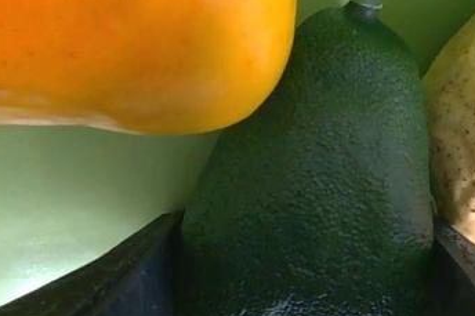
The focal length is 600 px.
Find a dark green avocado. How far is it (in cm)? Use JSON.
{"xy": [307, 215], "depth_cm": 11.0}
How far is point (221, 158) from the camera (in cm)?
11.9
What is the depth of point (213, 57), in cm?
7.9
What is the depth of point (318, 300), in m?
0.110
